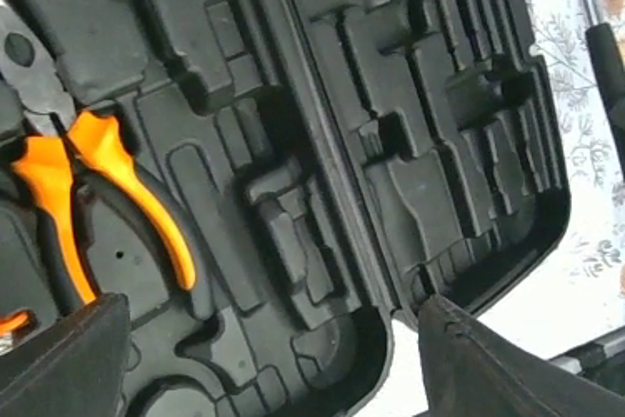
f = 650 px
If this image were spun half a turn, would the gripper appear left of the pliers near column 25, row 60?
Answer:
yes
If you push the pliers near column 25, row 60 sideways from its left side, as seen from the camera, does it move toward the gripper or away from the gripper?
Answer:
toward the gripper
